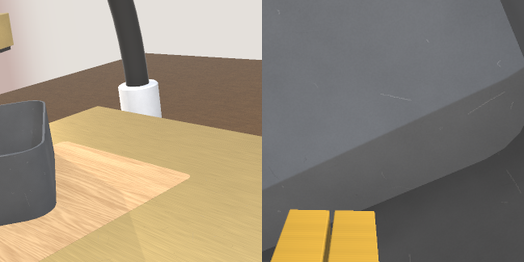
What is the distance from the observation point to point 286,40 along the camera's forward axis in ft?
0.652

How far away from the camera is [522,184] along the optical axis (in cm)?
20.0

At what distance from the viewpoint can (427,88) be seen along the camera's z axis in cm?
21.0

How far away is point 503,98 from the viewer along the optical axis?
0.699ft

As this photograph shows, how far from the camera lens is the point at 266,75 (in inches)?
8.15

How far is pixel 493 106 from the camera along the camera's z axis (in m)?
0.215

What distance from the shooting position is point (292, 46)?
0.200 meters

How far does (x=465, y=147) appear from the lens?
8.91 inches

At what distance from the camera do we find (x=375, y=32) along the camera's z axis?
19.7cm
